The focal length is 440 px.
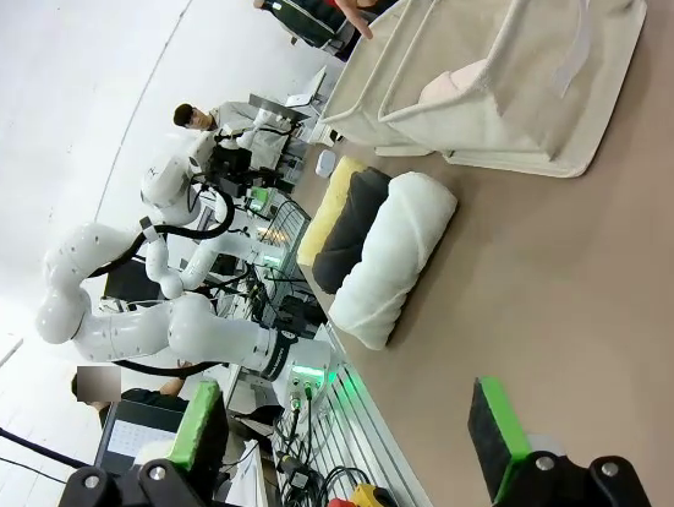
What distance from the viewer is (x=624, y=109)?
312 millimetres

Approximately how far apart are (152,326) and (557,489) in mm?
993

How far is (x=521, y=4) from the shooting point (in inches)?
11.21

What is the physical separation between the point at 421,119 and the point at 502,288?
0.188 metres

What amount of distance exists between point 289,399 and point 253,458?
0.364 meters

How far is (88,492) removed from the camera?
0.262ft

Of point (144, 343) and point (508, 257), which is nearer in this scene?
point (508, 257)

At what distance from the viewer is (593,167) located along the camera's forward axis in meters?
0.330

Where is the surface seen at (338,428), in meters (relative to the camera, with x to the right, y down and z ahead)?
(0.000, 0.371, 0.896)

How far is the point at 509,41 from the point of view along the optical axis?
0.955ft

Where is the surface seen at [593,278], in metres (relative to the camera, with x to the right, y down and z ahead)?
(0.194, 0.017, 0.296)

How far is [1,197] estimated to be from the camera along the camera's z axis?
3922mm

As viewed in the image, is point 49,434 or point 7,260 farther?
point 7,260

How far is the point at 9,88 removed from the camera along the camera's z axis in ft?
11.743

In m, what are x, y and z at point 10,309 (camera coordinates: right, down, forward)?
(-3.935, 0.613, 4.278)

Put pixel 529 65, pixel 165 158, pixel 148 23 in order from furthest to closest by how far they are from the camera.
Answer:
pixel 148 23, pixel 165 158, pixel 529 65

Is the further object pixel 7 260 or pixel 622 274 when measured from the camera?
pixel 7 260

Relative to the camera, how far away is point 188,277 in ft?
6.688

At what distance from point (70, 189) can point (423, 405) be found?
4863 millimetres

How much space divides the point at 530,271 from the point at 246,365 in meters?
0.809

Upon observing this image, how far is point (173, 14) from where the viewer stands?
12.816 feet

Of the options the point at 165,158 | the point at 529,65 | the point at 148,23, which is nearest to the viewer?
the point at 529,65

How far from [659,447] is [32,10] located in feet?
17.747
